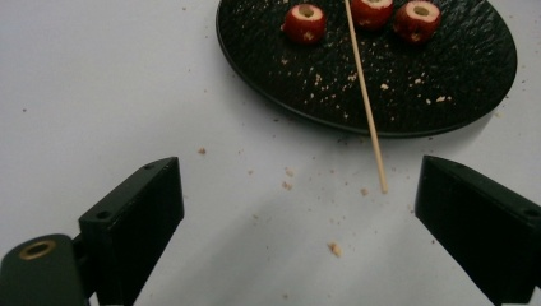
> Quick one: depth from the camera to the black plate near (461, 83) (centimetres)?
17.8cm
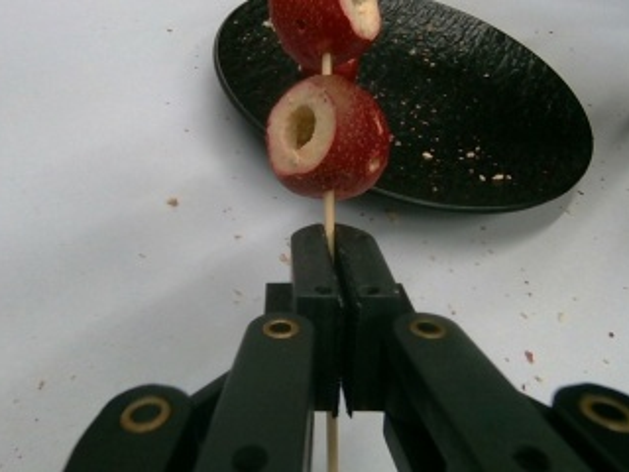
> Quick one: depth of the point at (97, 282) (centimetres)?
14.8cm
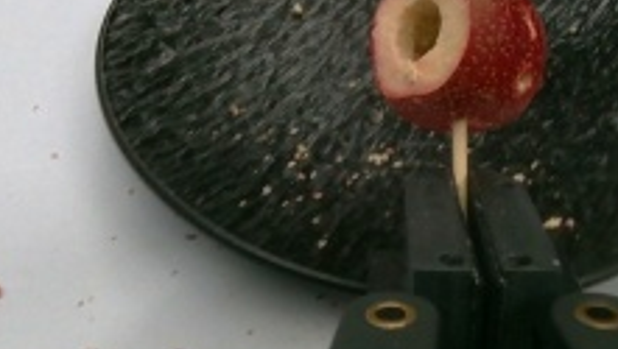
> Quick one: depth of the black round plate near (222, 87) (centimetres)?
20.2cm
